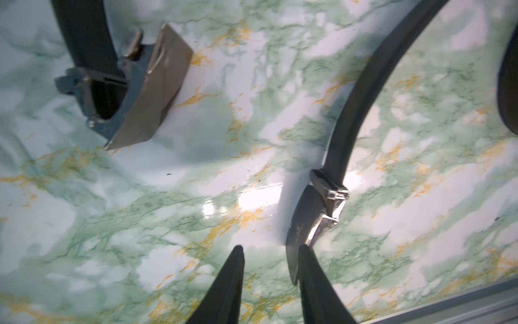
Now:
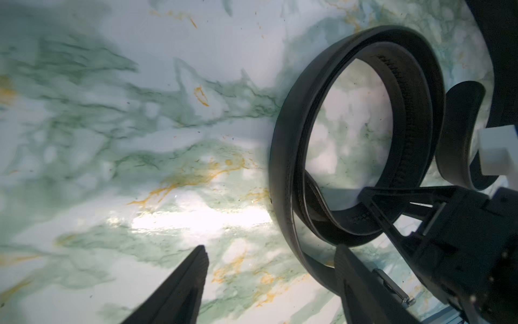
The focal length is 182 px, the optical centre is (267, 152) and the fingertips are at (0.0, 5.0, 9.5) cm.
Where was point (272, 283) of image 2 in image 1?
[427, 173]
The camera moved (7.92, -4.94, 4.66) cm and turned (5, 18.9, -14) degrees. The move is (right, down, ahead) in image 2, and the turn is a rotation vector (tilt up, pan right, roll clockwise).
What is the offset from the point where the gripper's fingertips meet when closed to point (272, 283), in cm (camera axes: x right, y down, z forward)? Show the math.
In image 1: (427, 173)
Lens distortion: small, but non-square pixels can throw off triangulation
Depth by eye ≈ 17.5 cm
Right of the camera ≈ 0.4 cm
Down from the camera ≈ 11.9 cm
From the fingertips = (right, down, depth) - fingertips = (0.4, 11.9, 17.5) - (0.0, 5.0, 9.5) = (0.4, 6.9, 8.0) cm
Is that point where the fingertips would close? no
